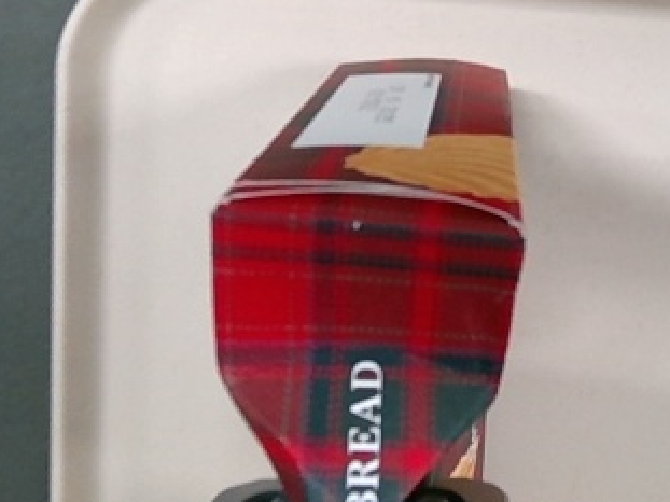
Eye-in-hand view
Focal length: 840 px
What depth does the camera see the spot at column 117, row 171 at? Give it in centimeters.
Roughly 23.6 cm
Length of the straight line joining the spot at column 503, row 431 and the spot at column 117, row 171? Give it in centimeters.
Roughly 13.1 cm
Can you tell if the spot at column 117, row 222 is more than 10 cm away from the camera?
Yes
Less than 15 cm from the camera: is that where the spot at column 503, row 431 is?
No
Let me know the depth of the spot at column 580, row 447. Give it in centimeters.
Roughly 24.1 cm
